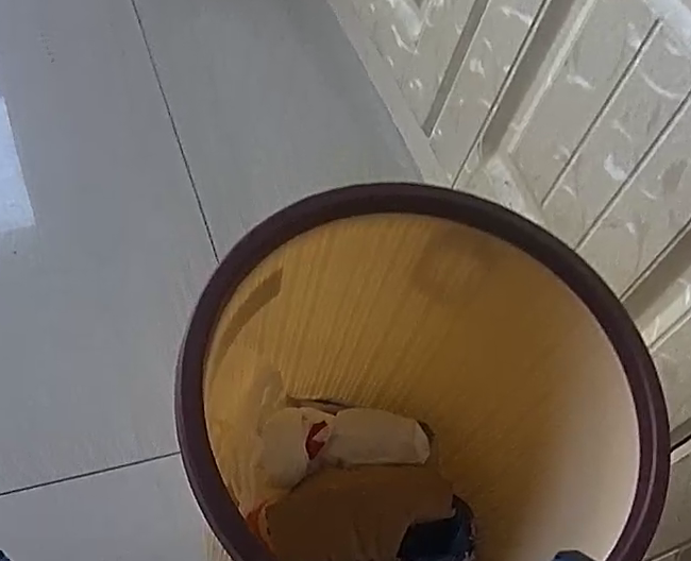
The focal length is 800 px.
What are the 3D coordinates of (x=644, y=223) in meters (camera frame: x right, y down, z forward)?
(0.187, -0.039, 0.472)

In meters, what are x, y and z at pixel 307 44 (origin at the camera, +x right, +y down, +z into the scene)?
(-0.038, -0.259, 0.842)

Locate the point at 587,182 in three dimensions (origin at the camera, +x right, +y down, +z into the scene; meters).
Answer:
(0.163, -0.068, 0.518)

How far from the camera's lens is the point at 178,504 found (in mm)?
558

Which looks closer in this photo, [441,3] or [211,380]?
[211,380]

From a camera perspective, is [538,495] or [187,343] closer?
[187,343]

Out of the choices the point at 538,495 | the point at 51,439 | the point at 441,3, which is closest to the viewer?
the point at 538,495

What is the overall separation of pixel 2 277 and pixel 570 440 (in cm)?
47.3

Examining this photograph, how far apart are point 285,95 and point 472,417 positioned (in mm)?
412

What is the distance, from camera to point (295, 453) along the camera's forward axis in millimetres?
512

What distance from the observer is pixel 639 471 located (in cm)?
37.4

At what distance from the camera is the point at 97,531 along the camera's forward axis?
1.751ft

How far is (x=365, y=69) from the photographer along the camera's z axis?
80.3 cm

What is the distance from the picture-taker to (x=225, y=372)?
1.375 ft

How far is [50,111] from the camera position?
743mm

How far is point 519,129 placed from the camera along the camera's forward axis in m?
0.584

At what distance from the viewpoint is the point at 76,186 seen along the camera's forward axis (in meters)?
0.699

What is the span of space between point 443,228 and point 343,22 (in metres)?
0.475

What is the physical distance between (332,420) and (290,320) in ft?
0.326

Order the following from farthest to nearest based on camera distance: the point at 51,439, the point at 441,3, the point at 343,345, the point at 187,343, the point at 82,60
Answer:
the point at 82,60 > the point at 441,3 > the point at 51,439 > the point at 343,345 > the point at 187,343

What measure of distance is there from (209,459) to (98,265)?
380mm

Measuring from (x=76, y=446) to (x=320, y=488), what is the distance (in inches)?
7.85

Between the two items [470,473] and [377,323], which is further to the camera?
[470,473]
